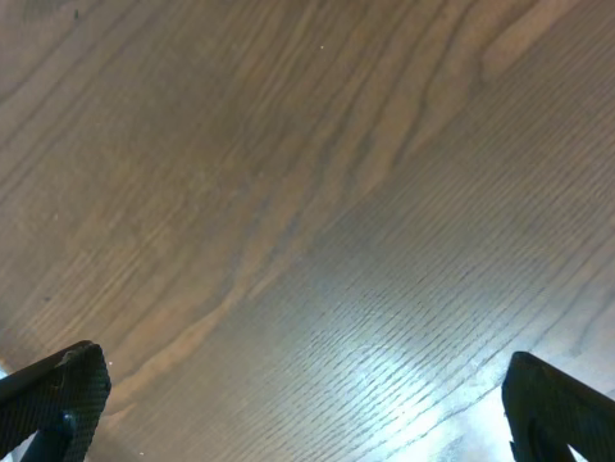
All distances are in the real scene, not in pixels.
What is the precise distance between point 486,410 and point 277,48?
293 millimetres

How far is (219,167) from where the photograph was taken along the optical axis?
29.9 centimetres

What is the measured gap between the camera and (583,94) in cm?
25.5

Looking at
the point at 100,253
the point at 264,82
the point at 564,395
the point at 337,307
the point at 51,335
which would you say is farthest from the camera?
the point at 51,335

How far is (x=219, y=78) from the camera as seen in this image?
0.945ft

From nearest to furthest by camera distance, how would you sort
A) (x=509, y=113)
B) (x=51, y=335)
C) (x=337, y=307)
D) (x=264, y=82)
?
1. (x=509, y=113)
2. (x=264, y=82)
3. (x=337, y=307)
4. (x=51, y=335)

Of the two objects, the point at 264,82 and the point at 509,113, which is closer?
the point at 509,113

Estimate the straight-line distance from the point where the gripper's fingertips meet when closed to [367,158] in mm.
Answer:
209

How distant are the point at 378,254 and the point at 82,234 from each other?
232 millimetres

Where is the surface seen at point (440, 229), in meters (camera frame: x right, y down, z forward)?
(0.089, -0.001, 0.282)

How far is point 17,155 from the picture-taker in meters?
0.324

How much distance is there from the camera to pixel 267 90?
11.19 inches

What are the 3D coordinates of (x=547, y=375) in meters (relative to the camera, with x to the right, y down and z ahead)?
(0.045, 0.027, 0.077)

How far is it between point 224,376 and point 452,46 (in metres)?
0.288

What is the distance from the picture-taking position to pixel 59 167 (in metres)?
0.320

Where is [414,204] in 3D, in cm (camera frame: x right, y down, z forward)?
(7.2, -1.8, 28.2)

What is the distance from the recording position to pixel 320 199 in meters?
0.292

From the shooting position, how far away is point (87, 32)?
297mm

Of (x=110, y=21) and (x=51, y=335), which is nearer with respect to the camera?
(x=110, y=21)

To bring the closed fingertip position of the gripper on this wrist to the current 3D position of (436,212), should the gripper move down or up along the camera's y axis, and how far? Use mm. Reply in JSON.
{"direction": "up", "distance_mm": 47}

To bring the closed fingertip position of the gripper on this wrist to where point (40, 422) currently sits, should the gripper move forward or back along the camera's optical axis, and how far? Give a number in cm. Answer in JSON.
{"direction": "back", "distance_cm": 1.8}

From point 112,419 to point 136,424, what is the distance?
23 millimetres

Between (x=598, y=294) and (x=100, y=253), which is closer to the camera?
(x=598, y=294)

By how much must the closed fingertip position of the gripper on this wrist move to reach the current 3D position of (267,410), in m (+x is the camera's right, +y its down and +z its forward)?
(-0.030, 0.107, 0.233)

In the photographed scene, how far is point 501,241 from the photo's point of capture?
278 mm

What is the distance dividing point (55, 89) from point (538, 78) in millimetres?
338
